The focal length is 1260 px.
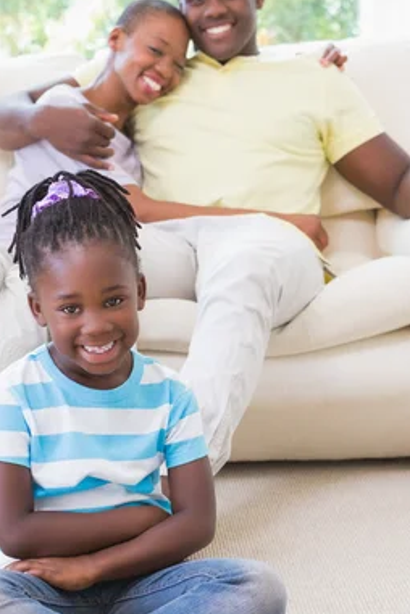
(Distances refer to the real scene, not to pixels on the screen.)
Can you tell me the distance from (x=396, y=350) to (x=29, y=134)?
2.70 ft

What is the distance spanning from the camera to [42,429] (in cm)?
149

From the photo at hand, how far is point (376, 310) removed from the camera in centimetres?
227

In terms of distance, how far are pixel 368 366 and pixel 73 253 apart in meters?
0.95

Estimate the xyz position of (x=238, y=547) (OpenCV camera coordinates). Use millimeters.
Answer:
(52, 377, 1969)

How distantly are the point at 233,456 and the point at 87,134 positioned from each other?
66 cm

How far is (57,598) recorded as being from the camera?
1.47 metres

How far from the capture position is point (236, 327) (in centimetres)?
205

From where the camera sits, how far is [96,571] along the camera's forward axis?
1.46 metres

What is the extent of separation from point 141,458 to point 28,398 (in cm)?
15

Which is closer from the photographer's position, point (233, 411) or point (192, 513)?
point (192, 513)

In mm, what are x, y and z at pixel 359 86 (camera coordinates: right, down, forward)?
(334, -480, 2731)

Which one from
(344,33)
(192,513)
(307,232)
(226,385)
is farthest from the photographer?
(344,33)

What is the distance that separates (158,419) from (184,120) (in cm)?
118

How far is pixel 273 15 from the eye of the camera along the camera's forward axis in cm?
389

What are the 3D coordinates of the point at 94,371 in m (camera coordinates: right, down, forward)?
(-0.13, 0.08, 1.47)

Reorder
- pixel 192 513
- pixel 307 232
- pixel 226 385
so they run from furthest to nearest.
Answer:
pixel 307 232, pixel 226 385, pixel 192 513

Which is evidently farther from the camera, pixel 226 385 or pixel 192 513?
pixel 226 385

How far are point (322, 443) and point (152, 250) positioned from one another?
1.56 feet

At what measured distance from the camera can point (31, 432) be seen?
1486 millimetres

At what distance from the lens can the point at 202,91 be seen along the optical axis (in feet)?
8.54

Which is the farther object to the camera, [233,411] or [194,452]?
[233,411]

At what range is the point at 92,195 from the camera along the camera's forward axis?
1.57 metres
